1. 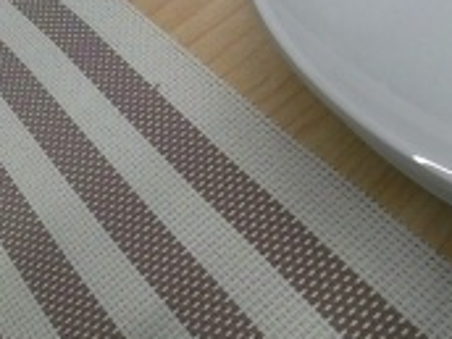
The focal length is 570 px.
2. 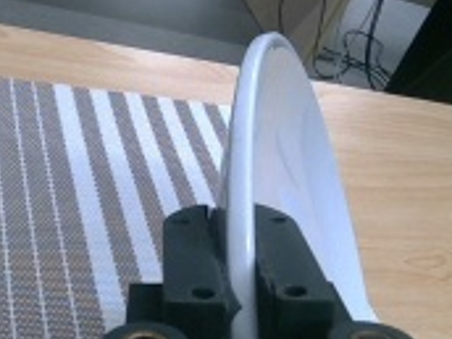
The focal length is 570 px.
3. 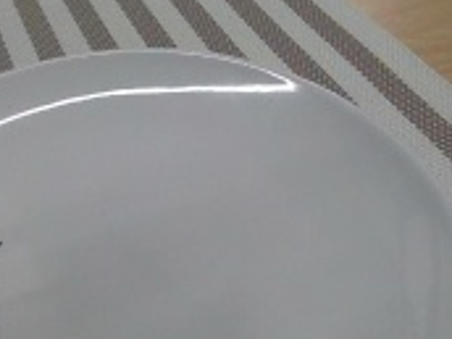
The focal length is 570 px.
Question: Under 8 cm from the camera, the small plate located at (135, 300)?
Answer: No

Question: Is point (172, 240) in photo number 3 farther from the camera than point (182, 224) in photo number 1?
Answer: Yes

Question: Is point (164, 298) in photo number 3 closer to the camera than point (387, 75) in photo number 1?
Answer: No

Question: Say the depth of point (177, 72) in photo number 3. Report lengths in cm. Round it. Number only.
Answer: 21

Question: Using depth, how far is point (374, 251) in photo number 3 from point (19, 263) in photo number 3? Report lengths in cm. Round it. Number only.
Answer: 10

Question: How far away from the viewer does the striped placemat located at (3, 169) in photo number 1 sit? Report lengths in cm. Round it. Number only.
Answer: 15

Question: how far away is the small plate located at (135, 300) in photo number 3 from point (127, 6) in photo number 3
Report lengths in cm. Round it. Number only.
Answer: 16

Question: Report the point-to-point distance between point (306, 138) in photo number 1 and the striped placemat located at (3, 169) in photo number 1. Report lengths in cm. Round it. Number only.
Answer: 8

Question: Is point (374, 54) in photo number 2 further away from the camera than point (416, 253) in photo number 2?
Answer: Yes

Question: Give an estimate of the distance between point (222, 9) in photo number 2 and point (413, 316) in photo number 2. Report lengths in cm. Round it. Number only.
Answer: 183

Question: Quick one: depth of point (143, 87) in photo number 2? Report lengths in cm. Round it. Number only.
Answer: 37

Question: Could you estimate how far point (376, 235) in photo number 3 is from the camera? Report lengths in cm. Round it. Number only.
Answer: 17

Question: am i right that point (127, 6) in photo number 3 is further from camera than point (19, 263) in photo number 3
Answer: Yes

